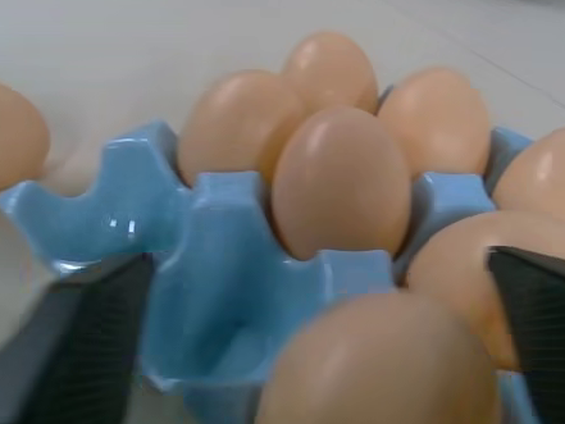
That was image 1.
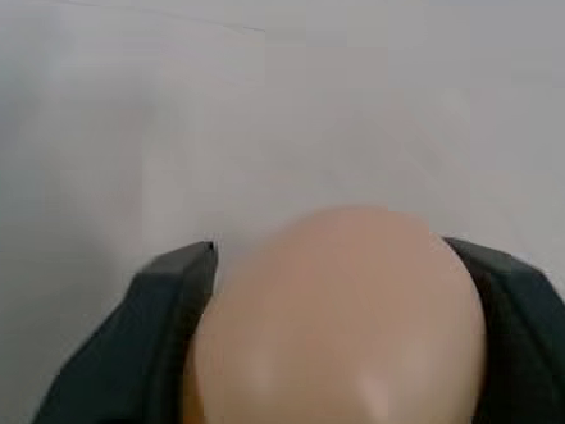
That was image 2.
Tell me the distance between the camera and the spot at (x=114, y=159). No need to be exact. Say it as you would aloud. Six inches
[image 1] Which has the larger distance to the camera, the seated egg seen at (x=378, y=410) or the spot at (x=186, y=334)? The spot at (x=186, y=334)
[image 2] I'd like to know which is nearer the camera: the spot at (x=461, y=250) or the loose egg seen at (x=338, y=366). The loose egg seen at (x=338, y=366)
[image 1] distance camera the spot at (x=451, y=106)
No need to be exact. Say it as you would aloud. Seven inches
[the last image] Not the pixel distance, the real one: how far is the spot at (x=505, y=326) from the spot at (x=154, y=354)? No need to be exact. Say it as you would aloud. Two inches
